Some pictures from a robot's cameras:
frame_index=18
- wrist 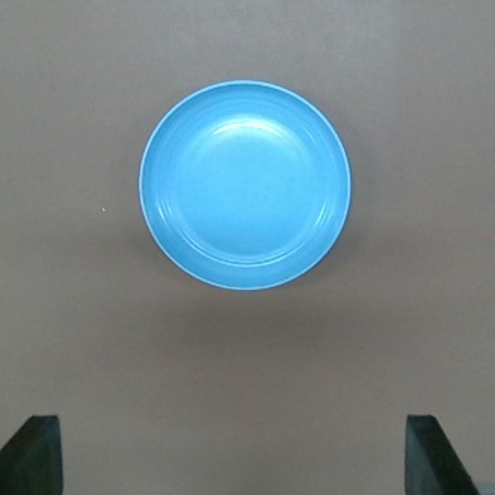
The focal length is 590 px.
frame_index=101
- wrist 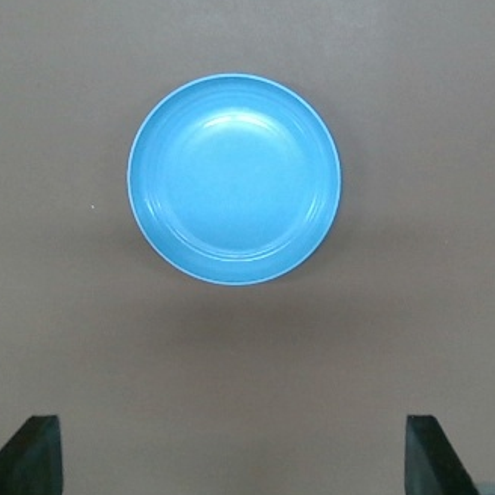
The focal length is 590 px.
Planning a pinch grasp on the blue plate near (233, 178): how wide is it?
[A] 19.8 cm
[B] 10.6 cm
A
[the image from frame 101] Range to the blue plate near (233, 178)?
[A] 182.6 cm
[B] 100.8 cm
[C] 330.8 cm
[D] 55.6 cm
D
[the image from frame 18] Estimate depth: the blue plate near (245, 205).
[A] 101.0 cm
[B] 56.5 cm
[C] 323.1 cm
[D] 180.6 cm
B
